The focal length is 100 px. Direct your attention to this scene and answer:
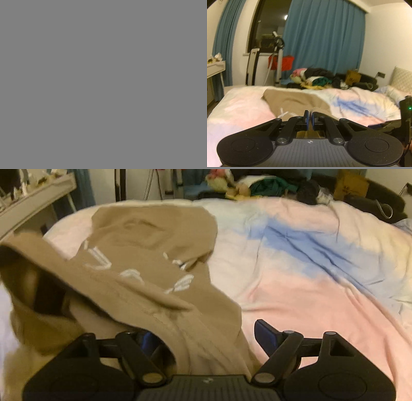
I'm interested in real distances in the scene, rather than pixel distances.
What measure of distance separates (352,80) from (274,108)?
1.700m

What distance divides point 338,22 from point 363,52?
0.928 metres

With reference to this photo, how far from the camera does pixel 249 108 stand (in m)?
0.346

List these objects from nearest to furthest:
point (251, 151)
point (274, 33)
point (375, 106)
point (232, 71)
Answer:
point (251, 151) < point (375, 106) < point (274, 33) < point (232, 71)

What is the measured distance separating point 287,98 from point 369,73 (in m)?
1.965

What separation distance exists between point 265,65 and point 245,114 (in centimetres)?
136.4

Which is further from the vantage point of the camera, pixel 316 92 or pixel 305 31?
pixel 305 31

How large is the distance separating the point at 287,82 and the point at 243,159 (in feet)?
4.503

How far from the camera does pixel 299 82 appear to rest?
1367 mm

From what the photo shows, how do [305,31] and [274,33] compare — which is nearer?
[274,33]

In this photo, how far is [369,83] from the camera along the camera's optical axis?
57.85 inches

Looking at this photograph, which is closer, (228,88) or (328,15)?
(228,88)

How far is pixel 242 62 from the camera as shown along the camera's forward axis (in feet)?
4.306

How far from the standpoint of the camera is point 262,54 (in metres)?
1.389

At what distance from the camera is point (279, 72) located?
3.436ft

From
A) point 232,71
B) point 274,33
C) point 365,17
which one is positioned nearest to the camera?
point 274,33

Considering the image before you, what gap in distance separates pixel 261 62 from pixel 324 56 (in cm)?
112.3

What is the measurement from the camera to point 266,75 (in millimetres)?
1527

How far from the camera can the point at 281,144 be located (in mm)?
54

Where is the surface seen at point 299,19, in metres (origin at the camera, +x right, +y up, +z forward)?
(-0.172, 1.159, 1.276)

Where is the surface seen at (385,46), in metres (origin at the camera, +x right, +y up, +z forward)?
(1.492, 0.863, 1.318)

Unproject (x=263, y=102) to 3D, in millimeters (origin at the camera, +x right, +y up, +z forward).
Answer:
(-225, -60, 417)

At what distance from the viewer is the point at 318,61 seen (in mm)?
1670
